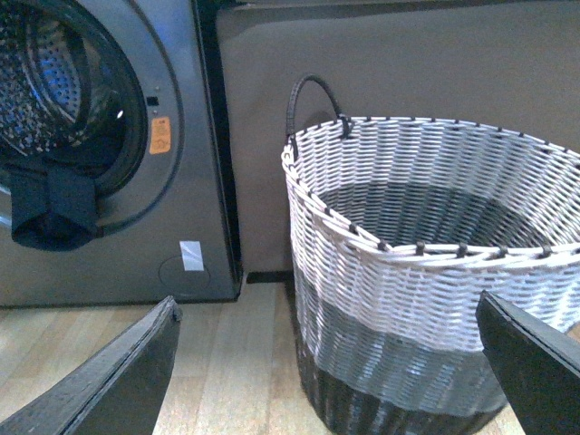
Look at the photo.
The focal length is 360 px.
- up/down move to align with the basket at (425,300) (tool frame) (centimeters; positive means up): -16.3
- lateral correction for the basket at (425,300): right
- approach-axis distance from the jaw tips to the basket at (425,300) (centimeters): 18.0
